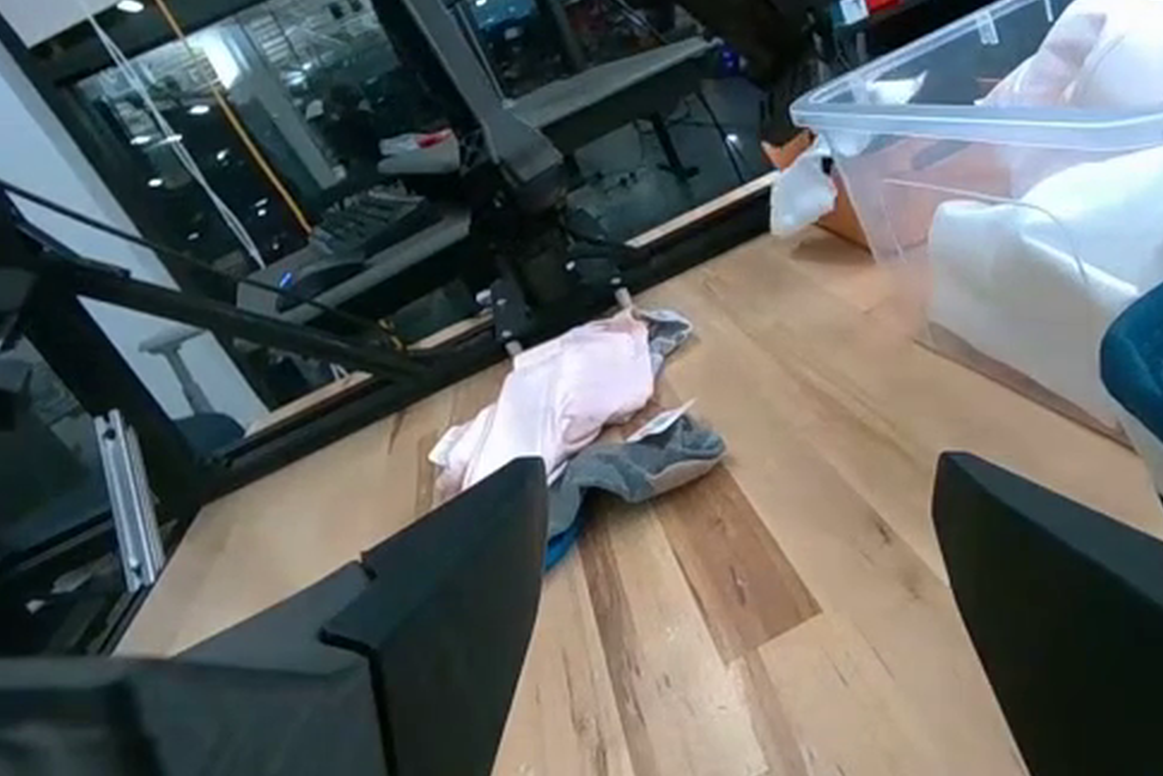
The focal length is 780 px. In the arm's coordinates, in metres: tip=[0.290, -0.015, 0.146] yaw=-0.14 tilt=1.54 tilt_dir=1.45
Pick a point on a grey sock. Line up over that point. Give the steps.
Grey sock: at (647, 468)
Going straight down, the gripper lands: below the image
Error right in the image ≈ -0.093 m
Error up in the image ≈ 0.263 m
Image right, in the arm's axes = (cos(yaw), sin(yaw)) = (cos(-0.14), sin(-0.14)) = (0.990, -0.140)
Image up, in the arm's axes = (-sin(yaw), cos(yaw)) = (0.140, 0.990)
Move = error right * image right + error up * image up = -0.093 * (0.990, -0.140) + 0.263 * (0.140, 0.990) = (-0.055, 0.273) m
Target = tip + move = (0.290, -0.015) + (-0.055, 0.273) = (0.235, 0.258) m
Distance to move = sqrt((-0.055)^2 + 0.273^2) = 0.278 m
Lined up before the move (within 0.02 m)? 0.278 >= 0.02, so no
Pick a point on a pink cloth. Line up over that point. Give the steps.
Pink cloth: at (577, 384)
Going straight down, the gripper lands: below the image
Error right in the image ≈ -0.139 m
Error up in the image ≈ 0.369 m
Image right, in the arm's axes = (cos(yaw), sin(yaw)) = (cos(-0.14), sin(-0.14)) = (0.990, -0.140)
Image up, in the arm's axes = (-sin(yaw), cos(yaw)) = (0.140, 0.990)
Move = error right * image right + error up * image up = -0.139 * (0.990, -0.140) + 0.369 * (0.140, 0.990) = (-0.086, 0.385) m
Target = tip + move = (0.290, -0.015) + (-0.086, 0.385) = (0.204, 0.370) m
Distance to move = sqrt((-0.086)^2 + 0.385^2) = 0.394 m
Lined up before the move (within 0.02 m)? 0.394 >= 0.02, so no
